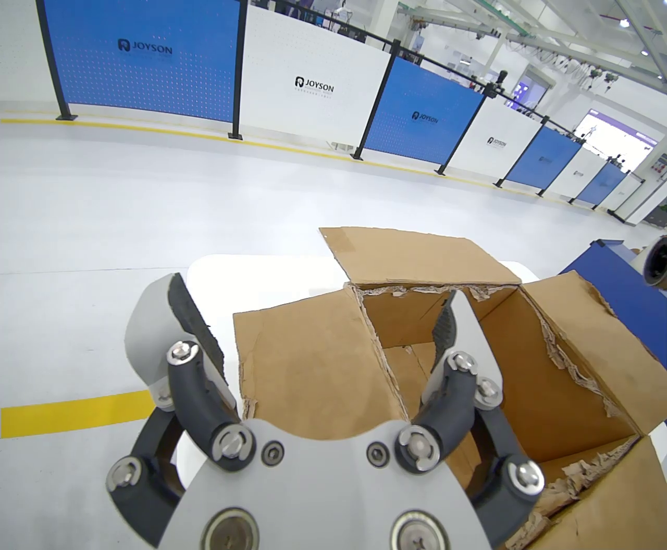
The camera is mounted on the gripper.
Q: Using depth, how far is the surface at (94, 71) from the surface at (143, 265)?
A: 1.96m
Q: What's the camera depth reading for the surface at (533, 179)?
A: 4.57m
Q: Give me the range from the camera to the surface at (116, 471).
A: 0.08m
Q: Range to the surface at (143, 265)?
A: 1.17m
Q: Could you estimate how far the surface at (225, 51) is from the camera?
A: 2.00m
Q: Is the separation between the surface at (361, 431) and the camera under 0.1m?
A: no
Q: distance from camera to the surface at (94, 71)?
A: 1.77m
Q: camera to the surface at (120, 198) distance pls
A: 1.43m
